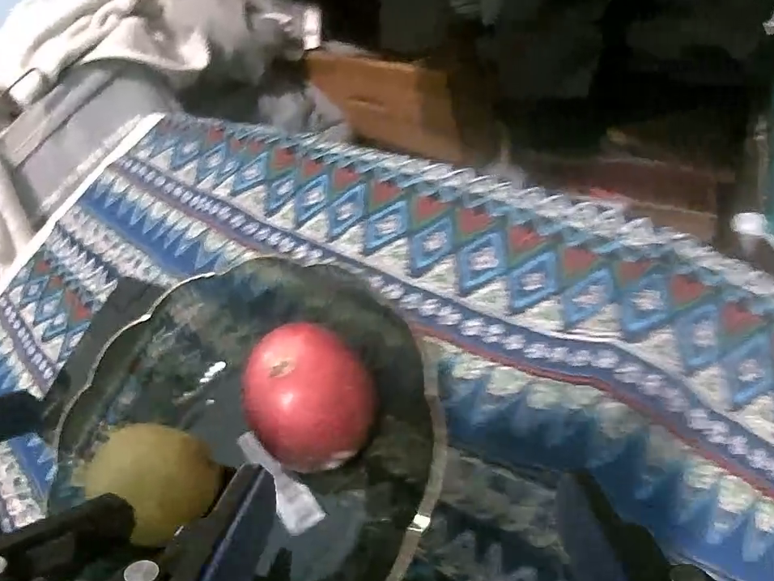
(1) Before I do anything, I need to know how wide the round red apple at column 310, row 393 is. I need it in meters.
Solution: It measures about 0.064 meters.
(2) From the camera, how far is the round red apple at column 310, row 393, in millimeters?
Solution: Roughly 233 millimeters from the viewpoint.
